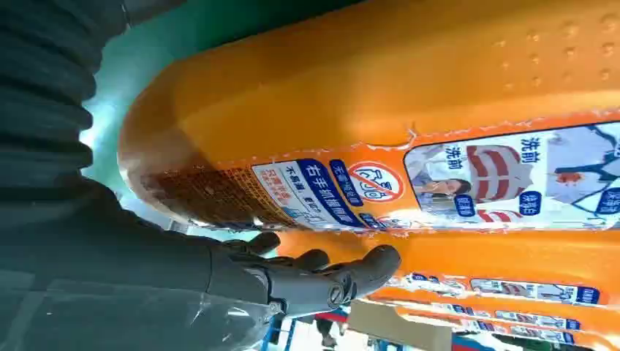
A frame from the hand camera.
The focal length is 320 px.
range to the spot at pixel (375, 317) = 805 millimetres
